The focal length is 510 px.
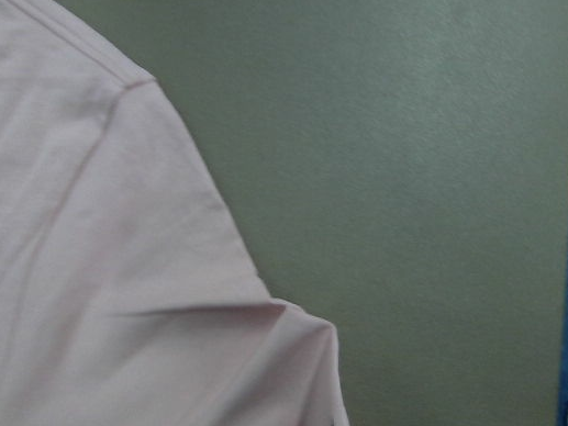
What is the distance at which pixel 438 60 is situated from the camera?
0.208m

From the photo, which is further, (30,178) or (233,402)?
(30,178)

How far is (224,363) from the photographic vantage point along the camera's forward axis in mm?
193

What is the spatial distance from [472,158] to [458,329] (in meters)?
0.067

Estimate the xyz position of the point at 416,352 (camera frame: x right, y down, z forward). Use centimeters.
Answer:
(5.0, 5.2, 19.0)

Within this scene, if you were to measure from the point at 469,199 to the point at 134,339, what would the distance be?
0.141 m

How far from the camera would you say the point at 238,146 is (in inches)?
8.16

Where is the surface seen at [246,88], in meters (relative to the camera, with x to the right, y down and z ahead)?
(-0.016, -0.052, 0.211)

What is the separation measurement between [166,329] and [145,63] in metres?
0.111

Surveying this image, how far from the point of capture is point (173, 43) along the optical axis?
21.6cm

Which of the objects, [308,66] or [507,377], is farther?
[308,66]

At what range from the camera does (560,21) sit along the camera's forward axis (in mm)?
209

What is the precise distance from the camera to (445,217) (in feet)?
0.649

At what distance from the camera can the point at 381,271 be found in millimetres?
196

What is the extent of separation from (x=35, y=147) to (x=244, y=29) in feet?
0.328

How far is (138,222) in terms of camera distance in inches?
8.03

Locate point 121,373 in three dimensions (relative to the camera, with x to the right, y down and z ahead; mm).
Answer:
(-61, 60, 194)

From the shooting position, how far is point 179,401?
191 mm

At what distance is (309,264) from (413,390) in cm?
6.0

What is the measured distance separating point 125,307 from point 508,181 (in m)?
0.157
